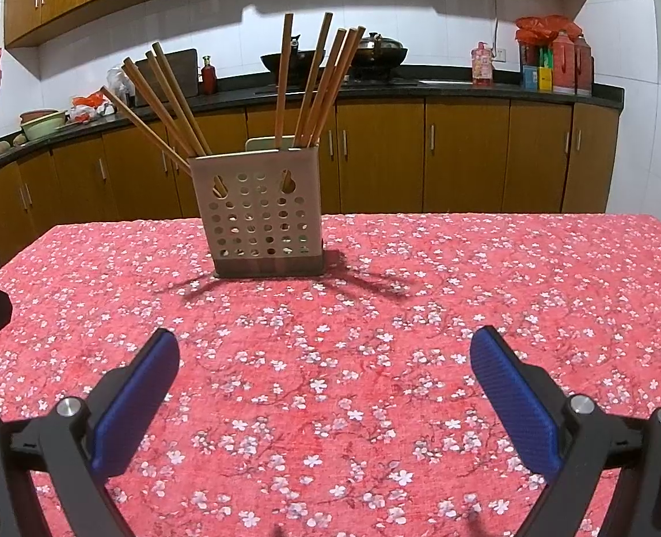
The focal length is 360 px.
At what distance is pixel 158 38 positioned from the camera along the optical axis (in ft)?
5.17

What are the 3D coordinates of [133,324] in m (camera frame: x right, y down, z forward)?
(-0.200, 0.061, 0.320)

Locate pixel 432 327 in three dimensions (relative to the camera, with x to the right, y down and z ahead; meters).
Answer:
(0.091, 0.054, 0.306)

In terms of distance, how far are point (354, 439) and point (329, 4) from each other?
6.643 feet

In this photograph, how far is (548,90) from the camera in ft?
4.98

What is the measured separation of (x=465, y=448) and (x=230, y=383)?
0.18 m

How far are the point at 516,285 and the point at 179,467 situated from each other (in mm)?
356

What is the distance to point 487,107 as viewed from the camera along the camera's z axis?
1319 millimetres

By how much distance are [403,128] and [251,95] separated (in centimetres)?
67.7

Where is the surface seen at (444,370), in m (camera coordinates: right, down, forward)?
(0.089, 0.081, 0.261)

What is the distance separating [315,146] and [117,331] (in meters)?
0.27

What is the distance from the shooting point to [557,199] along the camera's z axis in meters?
1.53

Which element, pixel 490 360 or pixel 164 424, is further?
pixel 164 424

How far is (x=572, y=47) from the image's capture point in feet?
4.18

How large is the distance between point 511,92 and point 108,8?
88.14 inches

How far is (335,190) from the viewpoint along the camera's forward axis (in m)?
1.52

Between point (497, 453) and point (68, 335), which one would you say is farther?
point (68, 335)

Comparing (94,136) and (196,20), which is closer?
(94,136)

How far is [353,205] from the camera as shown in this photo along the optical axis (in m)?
1.56

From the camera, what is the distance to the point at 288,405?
0.795 ft

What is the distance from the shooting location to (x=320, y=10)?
1547 millimetres

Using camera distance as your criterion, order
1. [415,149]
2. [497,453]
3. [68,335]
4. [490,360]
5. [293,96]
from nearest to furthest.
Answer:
[490,360], [497,453], [68,335], [293,96], [415,149]

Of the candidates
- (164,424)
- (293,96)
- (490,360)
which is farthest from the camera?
(293,96)
